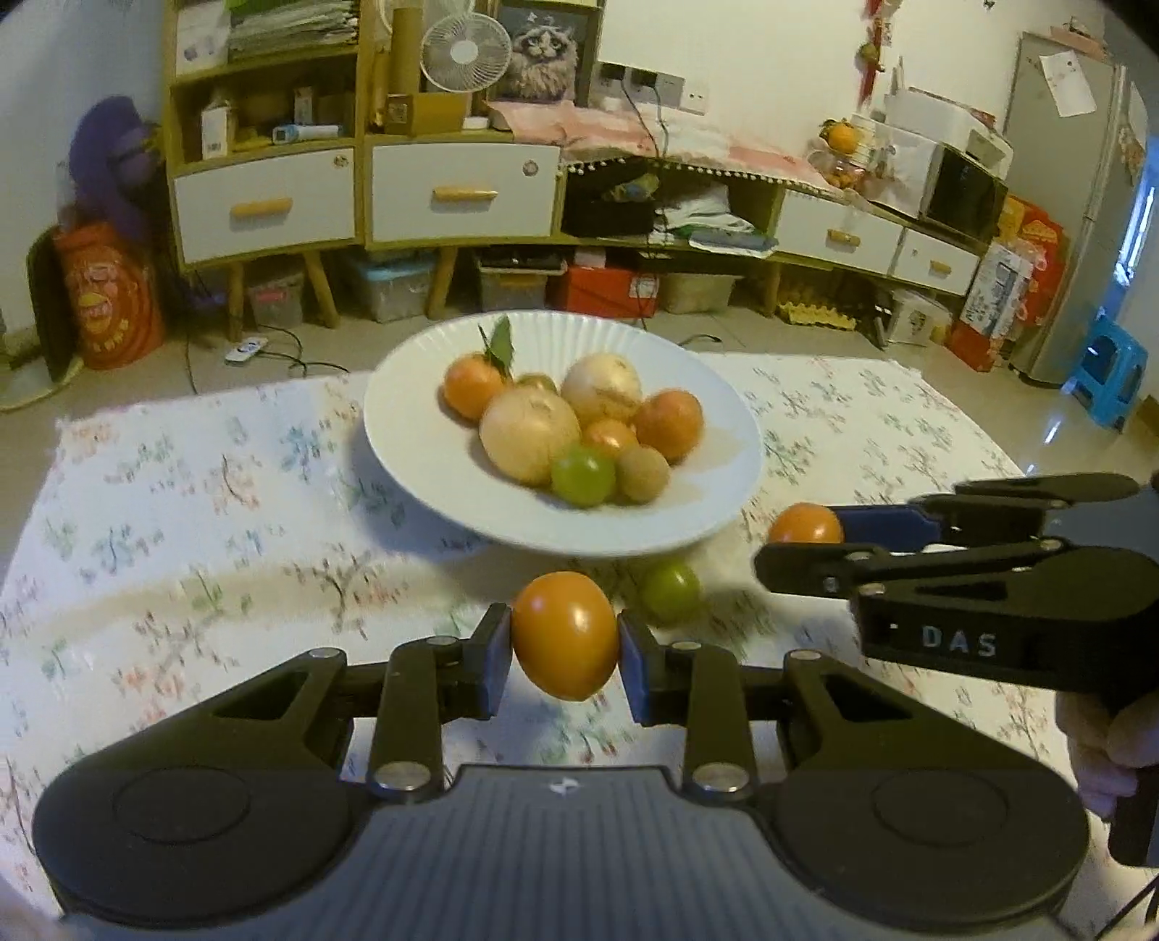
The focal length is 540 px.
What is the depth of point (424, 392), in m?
0.289
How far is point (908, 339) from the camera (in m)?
1.433
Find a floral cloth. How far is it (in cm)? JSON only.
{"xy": [203, 541], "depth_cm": 21.4}
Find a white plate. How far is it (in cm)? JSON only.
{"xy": [436, 459], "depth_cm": 25.8}
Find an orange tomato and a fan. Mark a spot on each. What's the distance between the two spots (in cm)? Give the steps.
Orange tomato: pixel (565, 635), depth ~ 14.0 cm
Fan: pixel (464, 47), depth ~ 78.4 cm
Difference in the image plane ~ 95.0 cm
Depth difference = 78.4 - 14.0 = 64.4 cm
Distance = sqrt(difference in the image plane**2 + depth difference**2) = sqrt(95.0**2 + 64.4**2) = 114.8 cm
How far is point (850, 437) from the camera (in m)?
0.359
